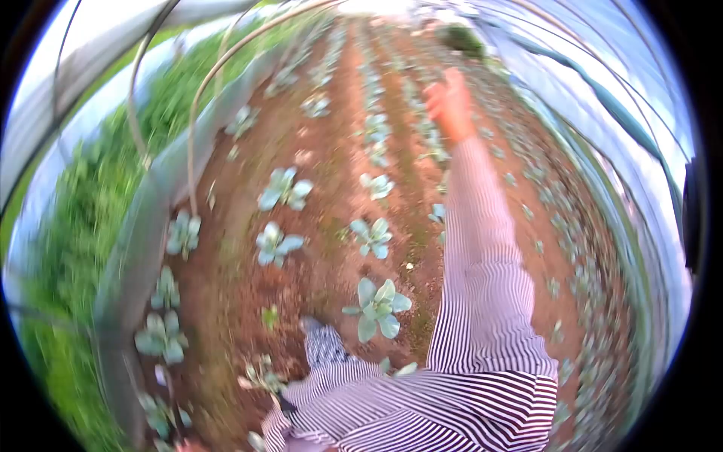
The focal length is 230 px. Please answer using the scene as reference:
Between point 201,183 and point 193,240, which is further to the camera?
point 201,183

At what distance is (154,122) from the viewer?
1.119m

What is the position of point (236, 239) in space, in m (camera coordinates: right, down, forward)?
(-0.733, 0.160, 1.378)

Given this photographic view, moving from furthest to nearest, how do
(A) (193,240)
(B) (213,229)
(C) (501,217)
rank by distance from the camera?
(B) (213,229)
(A) (193,240)
(C) (501,217)

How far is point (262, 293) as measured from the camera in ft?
3.990

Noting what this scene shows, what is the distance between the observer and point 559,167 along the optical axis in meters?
2.408

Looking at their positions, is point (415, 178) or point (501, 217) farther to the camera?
point (415, 178)

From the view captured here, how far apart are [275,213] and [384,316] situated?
95.2 cm

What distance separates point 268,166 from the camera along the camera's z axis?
5.701ft

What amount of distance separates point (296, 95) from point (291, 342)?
2.356 meters

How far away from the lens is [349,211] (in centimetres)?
167.9

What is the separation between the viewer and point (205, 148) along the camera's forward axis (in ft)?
4.607

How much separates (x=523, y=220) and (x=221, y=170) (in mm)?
2683

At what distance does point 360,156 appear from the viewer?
1.878 metres

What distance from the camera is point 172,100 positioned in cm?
127.0

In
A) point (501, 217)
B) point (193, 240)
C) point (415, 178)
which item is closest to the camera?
point (501, 217)

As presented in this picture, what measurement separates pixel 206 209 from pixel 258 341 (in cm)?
91.3

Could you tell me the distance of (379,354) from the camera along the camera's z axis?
1.142 meters

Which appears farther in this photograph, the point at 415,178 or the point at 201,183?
the point at 415,178

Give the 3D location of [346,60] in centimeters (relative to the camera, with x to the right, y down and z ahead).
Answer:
(-3.8, -241.3, 302.8)

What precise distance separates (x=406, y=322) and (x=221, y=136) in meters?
1.951

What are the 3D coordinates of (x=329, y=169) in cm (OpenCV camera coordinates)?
(-15.5, -36.8, 182.6)

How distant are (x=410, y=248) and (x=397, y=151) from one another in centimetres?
99.6
